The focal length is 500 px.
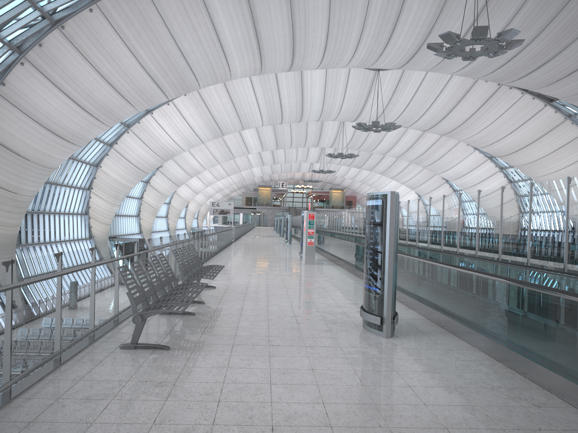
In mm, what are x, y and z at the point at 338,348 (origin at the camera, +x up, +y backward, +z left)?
(-1526, -5795, -572)

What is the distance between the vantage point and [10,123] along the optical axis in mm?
25984

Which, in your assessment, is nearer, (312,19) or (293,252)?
(293,252)

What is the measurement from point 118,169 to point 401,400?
146 feet

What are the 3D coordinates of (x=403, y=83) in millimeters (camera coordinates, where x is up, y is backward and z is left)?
(11419, -43001, -9819)

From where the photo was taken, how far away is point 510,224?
8.61 meters

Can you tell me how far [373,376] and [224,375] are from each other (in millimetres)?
1404

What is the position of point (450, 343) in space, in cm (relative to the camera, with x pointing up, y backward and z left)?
(-158, -621, -201)

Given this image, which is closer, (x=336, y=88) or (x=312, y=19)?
(x=312, y=19)

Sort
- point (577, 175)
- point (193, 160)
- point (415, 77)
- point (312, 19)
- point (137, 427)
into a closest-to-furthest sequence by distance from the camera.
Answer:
1. point (137, 427)
2. point (312, 19)
3. point (415, 77)
4. point (577, 175)
5. point (193, 160)

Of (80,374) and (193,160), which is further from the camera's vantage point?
(193,160)

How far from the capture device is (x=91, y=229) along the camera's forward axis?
46243 mm

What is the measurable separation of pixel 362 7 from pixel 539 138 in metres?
27.7

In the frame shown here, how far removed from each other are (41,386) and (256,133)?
59280 millimetres

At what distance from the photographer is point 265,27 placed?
26600 millimetres

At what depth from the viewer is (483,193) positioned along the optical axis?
972cm

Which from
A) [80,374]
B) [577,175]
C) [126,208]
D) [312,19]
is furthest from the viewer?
[126,208]

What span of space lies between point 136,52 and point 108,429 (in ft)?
83.6

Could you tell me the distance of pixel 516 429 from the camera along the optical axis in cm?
361

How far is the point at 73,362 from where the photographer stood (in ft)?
15.9

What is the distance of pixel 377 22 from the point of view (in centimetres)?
2718

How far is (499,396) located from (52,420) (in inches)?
140

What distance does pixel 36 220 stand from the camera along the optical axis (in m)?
35.4
